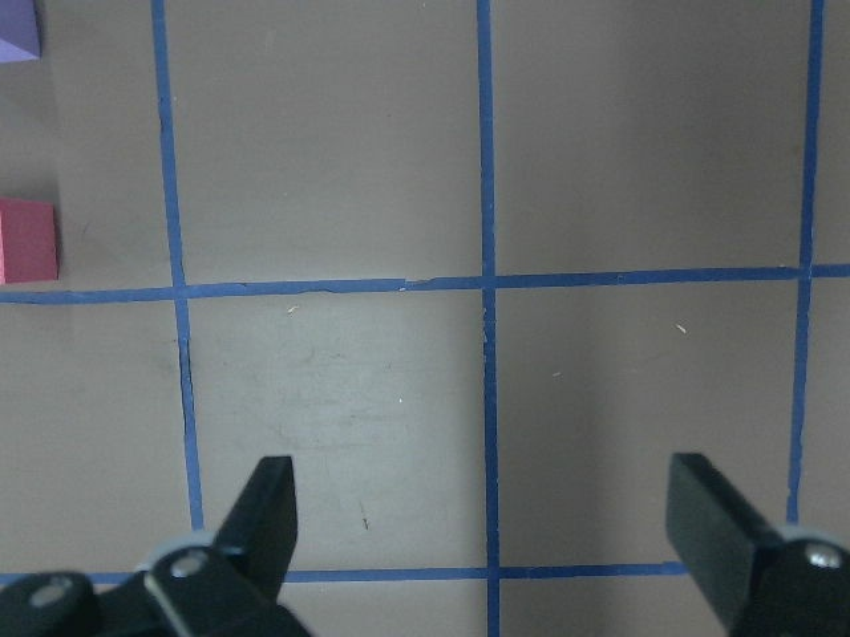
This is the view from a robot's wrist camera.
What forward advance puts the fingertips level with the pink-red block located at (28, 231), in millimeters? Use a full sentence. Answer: Moving straight along its axis, the tool tip reaches the level of the pink-red block located at (28, 231) after 301 mm.
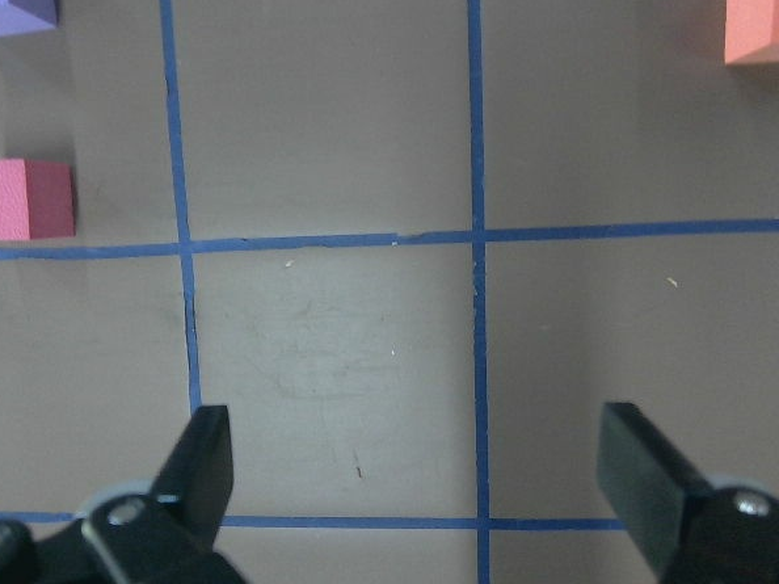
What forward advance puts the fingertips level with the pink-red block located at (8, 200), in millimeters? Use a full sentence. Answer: Moving straight along its axis, the tool tip reaches the level of the pink-red block located at (8, 200) after 302 mm.
